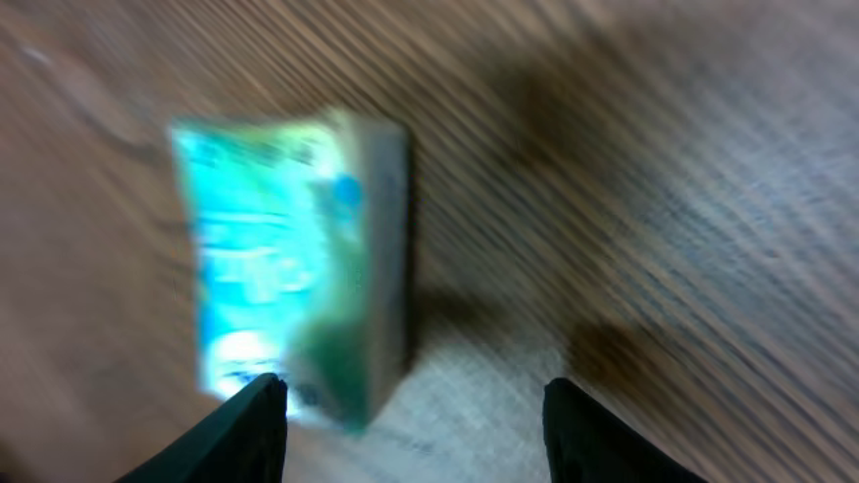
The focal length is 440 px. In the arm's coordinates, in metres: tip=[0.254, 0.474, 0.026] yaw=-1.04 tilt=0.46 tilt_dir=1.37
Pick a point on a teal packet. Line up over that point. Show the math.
Teal packet: pixel (293, 183)
Where the gripper would land: (457, 357)
Error right in the image ~ -0.026 m
Error up in the image ~ 0.047 m
Image right, in the arm's axes = (cos(yaw), sin(yaw)) = (cos(-1.04), sin(-1.04)) = (0.506, -0.862)
Image up, in the arm's axes = (-sin(yaw), cos(yaw)) = (0.862, 0.506)
Move = error right * image right + error up * image up = -0.026 * (0.506, -0.862) + 0.047 * (0.862, 0.506) = (0.027, 0.046) m
Goal = tip + move = (0.254, 0.474) + (0.027, 0.046) = (0.281, 0.520) m
Distance to move = sqrt(0.027**2 + 0.046**2) = 0.053 m
Lined up already (within 0.02 m)? 0.053 >= 0.02, so no
